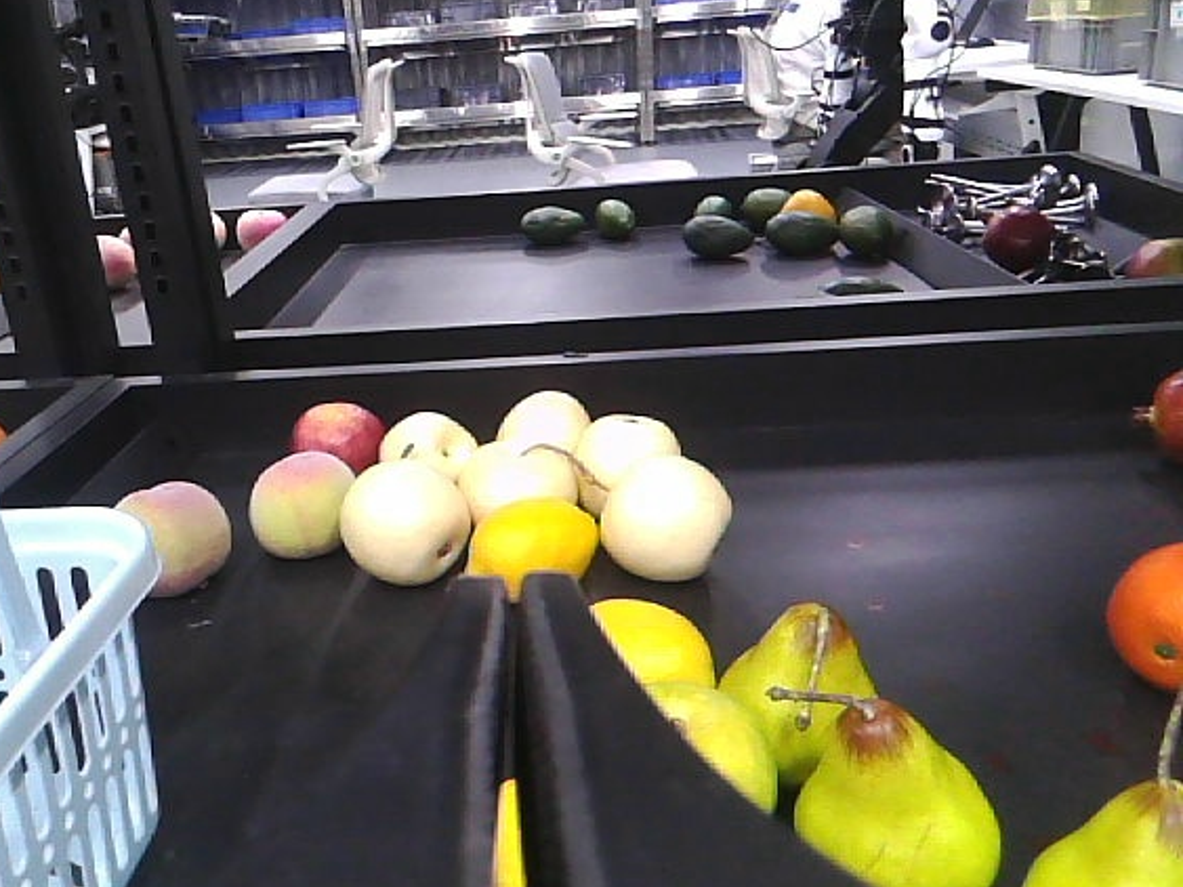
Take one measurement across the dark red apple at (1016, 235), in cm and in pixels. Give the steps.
Actual size ~ 7.6 cm
Endpoints: (995, 214), (1043, 262)
Size in pixels = sqrt((1043 - 995)**2 + (262 - 214)**2) = 68 px
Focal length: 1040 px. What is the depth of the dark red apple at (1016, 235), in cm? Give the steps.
Depth = focal length * actual size / size in pixels = 1040 * 7.6 / 68 = 116.2 cm
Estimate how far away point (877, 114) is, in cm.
242.5
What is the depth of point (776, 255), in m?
1.416
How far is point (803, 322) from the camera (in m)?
0.957
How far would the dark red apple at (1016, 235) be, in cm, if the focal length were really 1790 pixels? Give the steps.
Depth = focal length * actual size / size in pixels = 1790 * 7.6 / 68 = 200.1 cm
